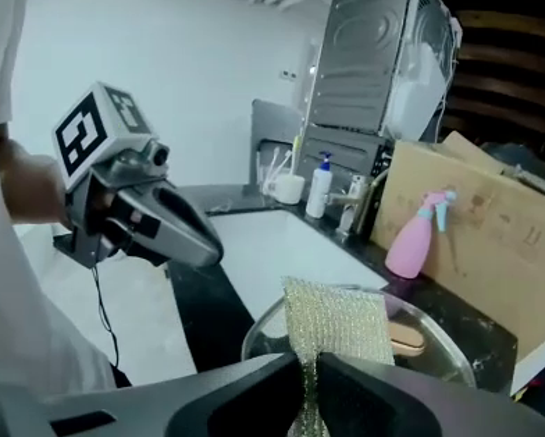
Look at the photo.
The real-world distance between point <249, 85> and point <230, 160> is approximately 85.4 centimeters.
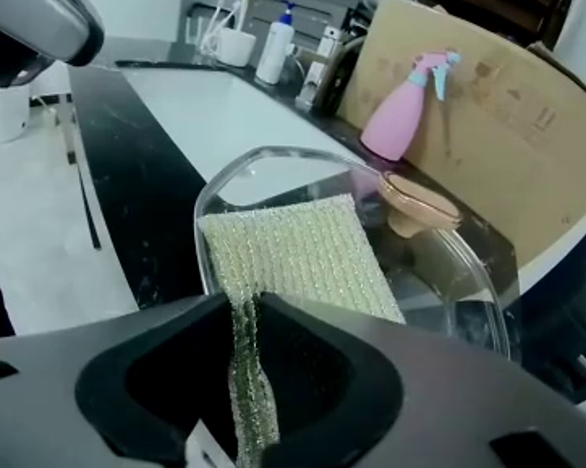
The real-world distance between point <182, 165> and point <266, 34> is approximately 94.8 centimeters.
